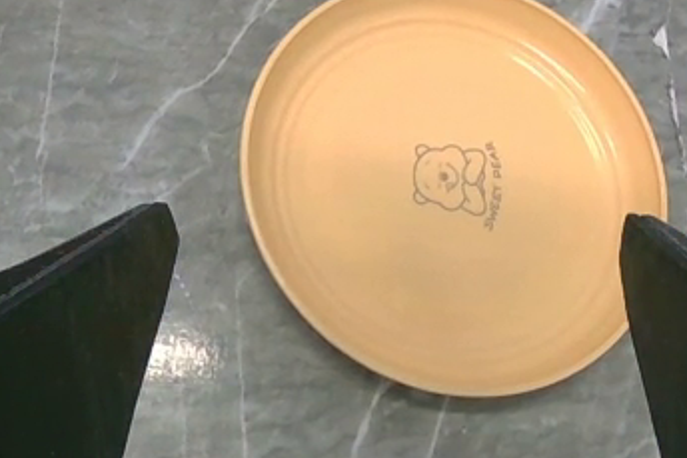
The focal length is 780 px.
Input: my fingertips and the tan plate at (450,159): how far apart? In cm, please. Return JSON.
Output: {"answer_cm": 22.5}
